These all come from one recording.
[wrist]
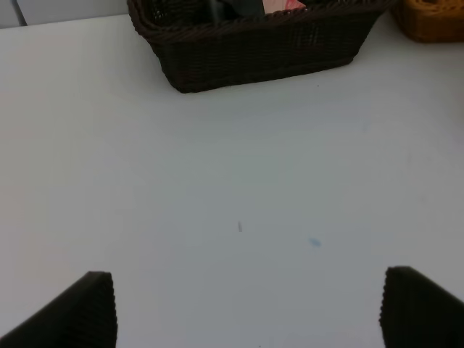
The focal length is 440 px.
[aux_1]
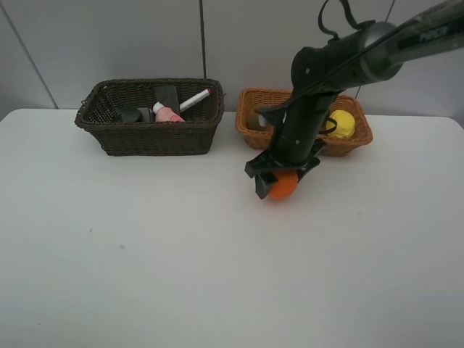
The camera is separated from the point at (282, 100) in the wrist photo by 18 inches.
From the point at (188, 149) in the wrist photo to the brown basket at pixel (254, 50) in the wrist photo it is 5 inches.
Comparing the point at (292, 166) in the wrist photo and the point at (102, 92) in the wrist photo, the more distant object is the point at (102, 92) in the wrist photo.
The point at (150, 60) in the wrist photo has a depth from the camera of 21 inches.
